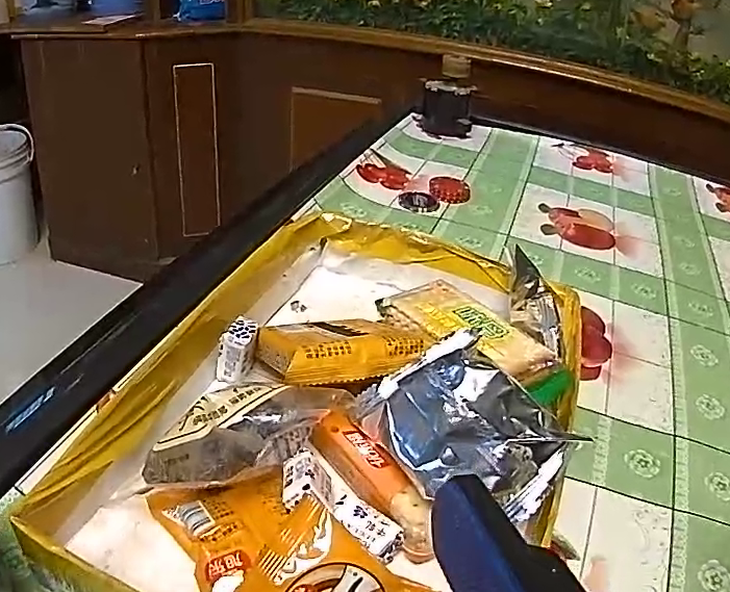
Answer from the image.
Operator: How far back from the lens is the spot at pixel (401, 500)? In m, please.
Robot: Roughly 0.262 meters.
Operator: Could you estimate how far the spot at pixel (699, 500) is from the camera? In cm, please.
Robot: Roughly 30.2 centimeters.
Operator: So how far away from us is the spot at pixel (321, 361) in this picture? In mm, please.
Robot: Roughly 283 millimeters.
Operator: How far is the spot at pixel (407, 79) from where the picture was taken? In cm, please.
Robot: Roughly 141.4 centimeters.
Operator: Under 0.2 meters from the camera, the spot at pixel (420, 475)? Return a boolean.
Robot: False
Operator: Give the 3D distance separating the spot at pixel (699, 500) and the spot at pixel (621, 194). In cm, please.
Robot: Roughly 42.3 centimeters.
